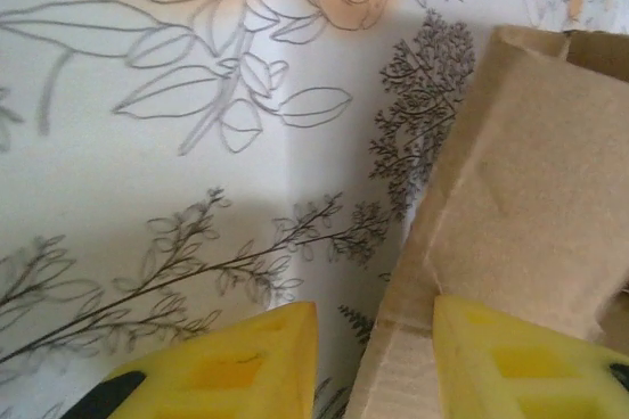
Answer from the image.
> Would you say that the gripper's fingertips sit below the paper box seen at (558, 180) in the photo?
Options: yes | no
yes
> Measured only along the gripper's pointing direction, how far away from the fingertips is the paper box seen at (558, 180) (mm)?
6 millimetres
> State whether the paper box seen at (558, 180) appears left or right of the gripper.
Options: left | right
right
